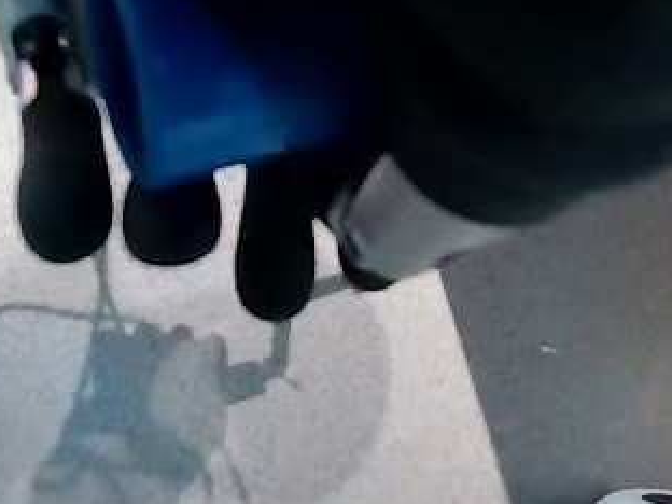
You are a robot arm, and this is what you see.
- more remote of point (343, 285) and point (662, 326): point (662, 326)
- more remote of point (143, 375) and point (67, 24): point (143, 375)
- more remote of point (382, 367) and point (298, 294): point (382, 367)
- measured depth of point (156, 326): 40.2 cm
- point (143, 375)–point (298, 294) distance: 28.5 cm
